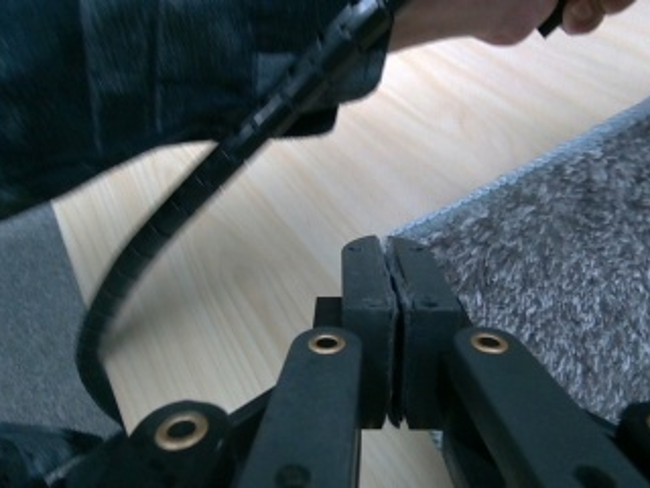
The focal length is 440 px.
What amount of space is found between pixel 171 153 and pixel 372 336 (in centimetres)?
25.2

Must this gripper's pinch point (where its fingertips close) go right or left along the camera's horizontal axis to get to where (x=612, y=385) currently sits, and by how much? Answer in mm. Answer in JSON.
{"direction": "right", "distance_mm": 96}

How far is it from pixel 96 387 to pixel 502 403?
193 mm

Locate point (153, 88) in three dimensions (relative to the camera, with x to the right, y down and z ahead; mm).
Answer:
(-60, -54, 156)

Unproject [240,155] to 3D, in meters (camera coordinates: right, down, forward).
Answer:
(-0.031, -0.033, 0.165)

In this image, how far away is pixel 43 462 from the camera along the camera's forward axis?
0.233 meters

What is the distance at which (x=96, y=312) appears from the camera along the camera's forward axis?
0.675ft

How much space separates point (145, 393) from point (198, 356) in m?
0.026

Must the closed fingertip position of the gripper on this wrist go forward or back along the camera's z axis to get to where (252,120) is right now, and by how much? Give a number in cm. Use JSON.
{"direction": "forward", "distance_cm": 4.9}

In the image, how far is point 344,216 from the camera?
9.63 inches

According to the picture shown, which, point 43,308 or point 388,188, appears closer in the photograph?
point 388,188

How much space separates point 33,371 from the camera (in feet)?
3.229

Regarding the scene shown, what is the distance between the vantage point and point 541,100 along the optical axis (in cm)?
29.4

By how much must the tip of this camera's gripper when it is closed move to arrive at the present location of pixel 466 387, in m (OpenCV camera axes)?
(0.007, 0.015, -0.047)

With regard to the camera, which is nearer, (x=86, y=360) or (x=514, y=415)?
(x=514, y=415)

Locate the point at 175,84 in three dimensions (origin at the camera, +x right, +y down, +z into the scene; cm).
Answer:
(-5.2, -5.6, 15.7)

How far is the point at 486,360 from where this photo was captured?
0.066 m

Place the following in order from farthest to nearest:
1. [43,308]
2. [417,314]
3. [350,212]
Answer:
[43,308]
[350,212]
[417,314]

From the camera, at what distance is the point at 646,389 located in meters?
0.163

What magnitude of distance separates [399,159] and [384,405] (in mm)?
209

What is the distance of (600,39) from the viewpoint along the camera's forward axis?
0.337 meters

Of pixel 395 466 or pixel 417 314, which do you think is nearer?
pixel 417 314

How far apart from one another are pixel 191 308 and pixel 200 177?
0.244ft

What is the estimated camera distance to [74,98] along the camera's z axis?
0.494 feet

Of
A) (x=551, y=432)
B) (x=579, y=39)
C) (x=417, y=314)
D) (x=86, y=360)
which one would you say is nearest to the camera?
(x=551, y=432)

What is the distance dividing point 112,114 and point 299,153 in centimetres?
13.9

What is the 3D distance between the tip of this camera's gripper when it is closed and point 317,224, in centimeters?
13.3
